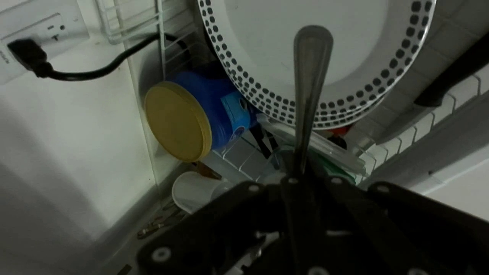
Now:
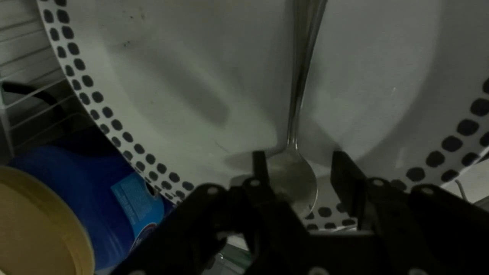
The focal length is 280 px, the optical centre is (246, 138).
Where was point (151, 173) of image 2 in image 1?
[245, 83]
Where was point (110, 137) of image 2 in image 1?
[225, 61]
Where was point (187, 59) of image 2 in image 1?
[268, 13]
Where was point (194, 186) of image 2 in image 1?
[269, 92]
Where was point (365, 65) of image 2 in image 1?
[360, 11]
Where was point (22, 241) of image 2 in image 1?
[175, 124]
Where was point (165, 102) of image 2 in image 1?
[255, 40]
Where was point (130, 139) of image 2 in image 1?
[235, 63]
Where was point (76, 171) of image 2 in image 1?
[203, 85]
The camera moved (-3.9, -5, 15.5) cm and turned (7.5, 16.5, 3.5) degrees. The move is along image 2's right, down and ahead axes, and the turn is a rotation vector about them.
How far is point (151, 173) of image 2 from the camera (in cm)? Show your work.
Match in image 1: (245, 83)
Lens distortion: small
With the camera's turn undone = (245, 83) rotated by (-7.5, -16.5, -3.5) degrees = (160, 122)
Disparity in y = 122 - 173 = -51 px
Pixels from centre = 122 - 138 = -16 px
Depth = (focal length * move down - pixels from centre * move ahead) / disparity = (280 * (-5) - (-16) * 15.5) / (-51) = (-1400 - (-248)) / (-51) = -1152 / (-51) = 22.6 cm
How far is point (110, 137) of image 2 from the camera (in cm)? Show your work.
Match in image 1: (225, 61)
Lens distortion: small
With the camera's turn undone = (225, 61) rotated by (-7.5, -16.5, -3.5) degrees = (138, 100)
Disparity in y = 100 - 137 = -37 px
Pixels from centre = 100 - 138 = -38 px
Depth = (focal length * move down - pixels from centre * move ahead) / disparity = (280 * (-5) - (-38) * 15.5) / (-37) = (-1400 - (-589)) / (-37) = -811 / (-37) = 21.9 cm
